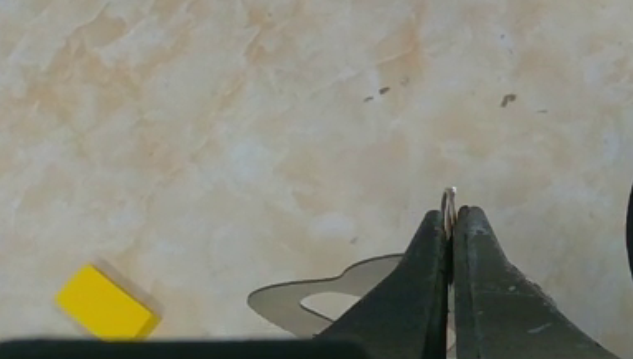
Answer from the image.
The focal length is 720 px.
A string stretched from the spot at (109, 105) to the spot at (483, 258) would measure 39 cm.
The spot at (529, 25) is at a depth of 42 cm.
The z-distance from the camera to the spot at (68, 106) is 47 cm.
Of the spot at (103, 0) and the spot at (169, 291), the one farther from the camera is the spot at (103, 0).
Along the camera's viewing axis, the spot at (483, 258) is 11 cm out.
